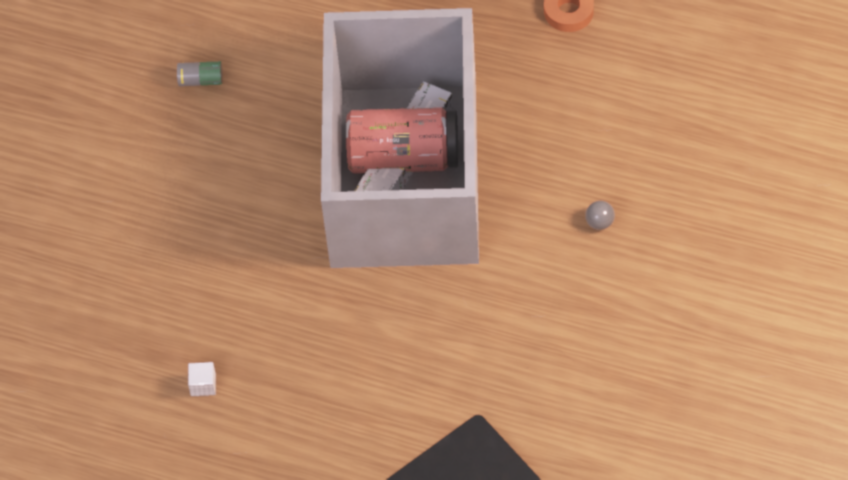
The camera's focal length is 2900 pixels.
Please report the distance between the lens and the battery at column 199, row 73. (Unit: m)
Somewhere near 4.04 m.
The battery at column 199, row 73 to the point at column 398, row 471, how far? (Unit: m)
I'd say 0.68 m.
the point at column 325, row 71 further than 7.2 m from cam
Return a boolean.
False
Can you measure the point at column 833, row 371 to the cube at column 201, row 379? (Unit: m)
Around 0.83 m, point to point.
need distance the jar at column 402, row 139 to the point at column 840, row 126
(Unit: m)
I'd say 0.61 m.
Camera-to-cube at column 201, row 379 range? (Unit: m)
I'd estimate 3.78 m.
